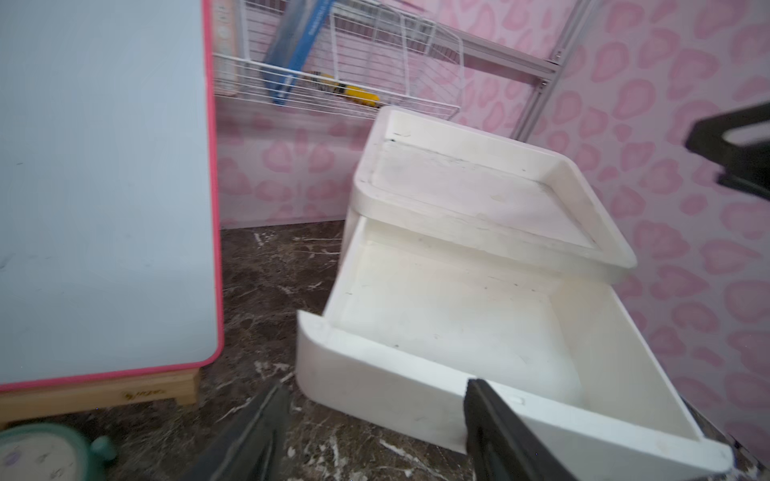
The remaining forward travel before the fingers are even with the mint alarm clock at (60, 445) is 0.070 metres.
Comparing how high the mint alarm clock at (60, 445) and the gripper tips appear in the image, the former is lower.
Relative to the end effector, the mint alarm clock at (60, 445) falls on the left.
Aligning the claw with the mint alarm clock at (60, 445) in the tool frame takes 0.274 metres to the left and 0.166 metres down.
